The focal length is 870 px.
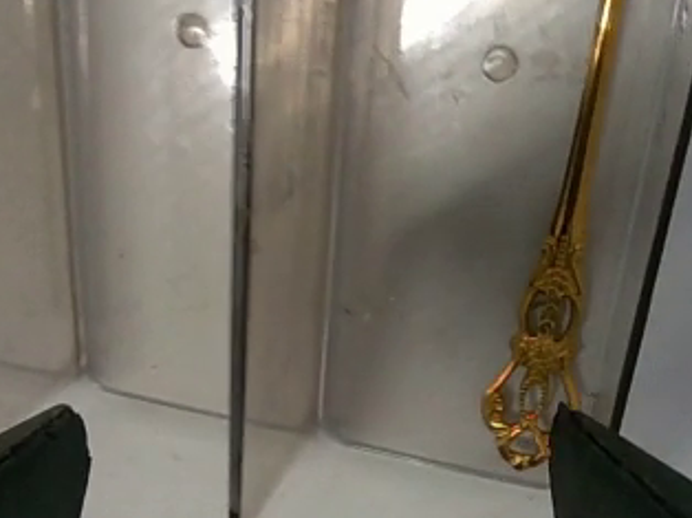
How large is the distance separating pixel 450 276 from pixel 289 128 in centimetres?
5.6

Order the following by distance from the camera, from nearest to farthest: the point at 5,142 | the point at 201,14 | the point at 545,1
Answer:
1. the point at 545,1
2. the point at 201,14
3. the point at 5,142

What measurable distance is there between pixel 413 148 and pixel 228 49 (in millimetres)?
53

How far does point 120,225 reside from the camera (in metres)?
0.252

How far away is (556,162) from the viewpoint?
0.209 m

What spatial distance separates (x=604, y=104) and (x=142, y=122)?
121mm

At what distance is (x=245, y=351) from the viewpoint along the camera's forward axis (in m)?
0.253

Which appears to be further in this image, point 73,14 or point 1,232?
point 1,232

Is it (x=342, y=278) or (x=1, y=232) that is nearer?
(x=342, y=278)

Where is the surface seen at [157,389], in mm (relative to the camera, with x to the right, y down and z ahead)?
(-59, 41, 267)

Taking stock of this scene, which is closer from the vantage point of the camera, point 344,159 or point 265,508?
point 344,159

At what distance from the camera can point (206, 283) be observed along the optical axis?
0.249 m

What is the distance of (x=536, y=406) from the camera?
0.751 ft

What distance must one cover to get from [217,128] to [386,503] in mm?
120

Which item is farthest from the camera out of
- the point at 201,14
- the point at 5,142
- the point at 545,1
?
the point at 5,142

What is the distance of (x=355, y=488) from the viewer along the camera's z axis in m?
0.258

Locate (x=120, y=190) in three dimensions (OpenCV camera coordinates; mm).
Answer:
(-64, -19, 248)

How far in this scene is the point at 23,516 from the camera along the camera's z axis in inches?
4.69

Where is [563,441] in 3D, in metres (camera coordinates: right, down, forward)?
(0.037, 0.031, 0.143)

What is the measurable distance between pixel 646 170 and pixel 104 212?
148mm

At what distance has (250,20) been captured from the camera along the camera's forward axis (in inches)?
8.67

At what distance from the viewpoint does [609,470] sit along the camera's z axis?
11.6 centimetres

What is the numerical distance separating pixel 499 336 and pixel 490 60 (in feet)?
0.230
